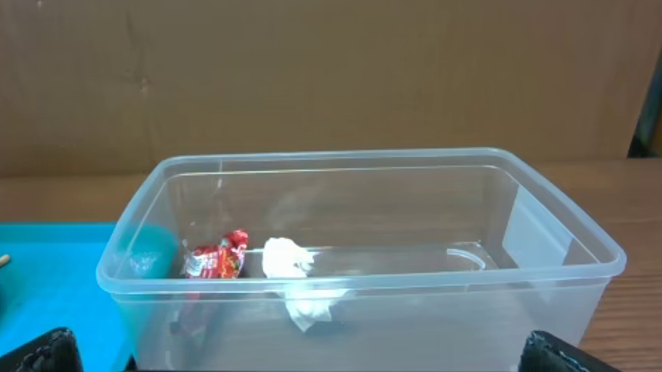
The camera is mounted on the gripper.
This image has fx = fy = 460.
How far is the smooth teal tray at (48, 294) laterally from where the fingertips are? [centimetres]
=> 21.7 left
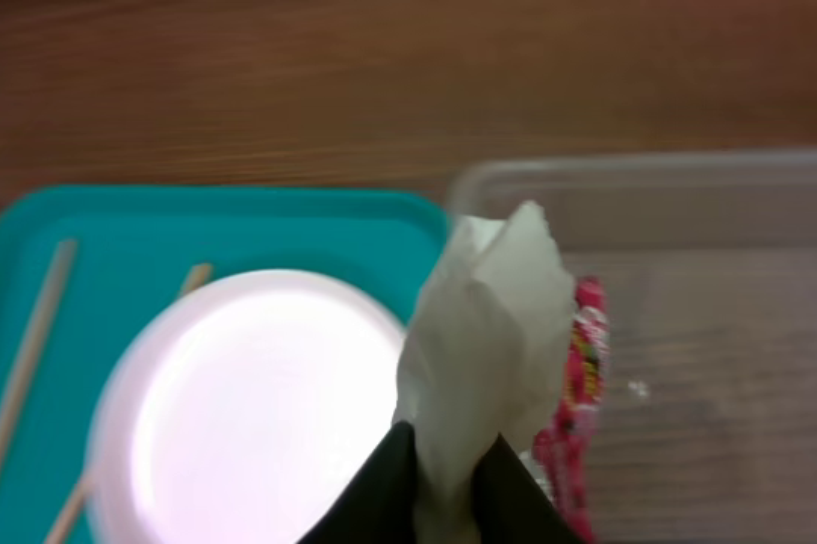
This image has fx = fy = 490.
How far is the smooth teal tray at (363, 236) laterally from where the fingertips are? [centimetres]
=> 5.0 left
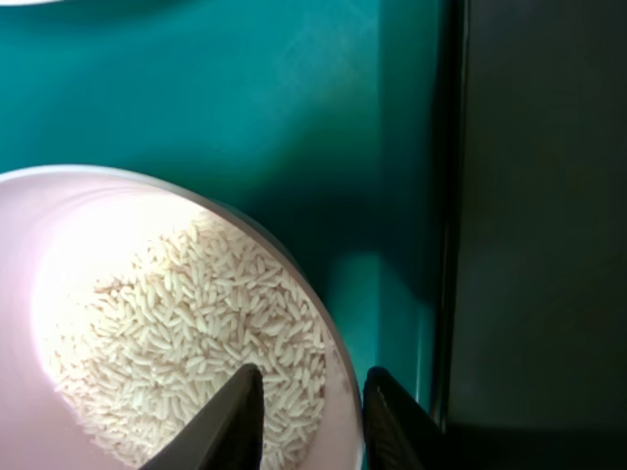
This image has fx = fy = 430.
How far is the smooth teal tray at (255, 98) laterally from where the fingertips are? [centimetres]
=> 1.7 left
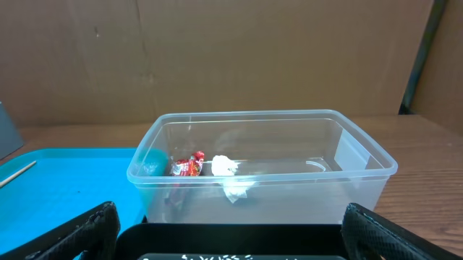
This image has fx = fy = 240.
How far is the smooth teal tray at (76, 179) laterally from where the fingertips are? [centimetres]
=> 27.1 left
